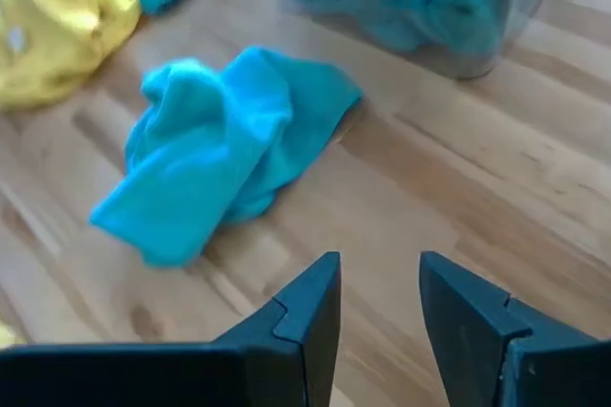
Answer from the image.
Is my end effector aligned on the teal towel at column 234, row 129 inside 0.05 m?
A. Yes
B. No

B.

What is the forward (approach-axis) distance from the jaw tips to the teal towel at column 234, row 129?
A. 0.32 m
B. 0.16 m

B.

What lateral offset separates the yellow microfiber towel at column 51, row 39 from the gripper's fingertips?
A. right 0.31 m
B. left 0.31 m

B.

How far forward of the tool tip is the yellow microfiber towel at column 51, row 39, along the tool axis?
A. 1.23 m
B. 0.31 m
C. 0.61 m

B.

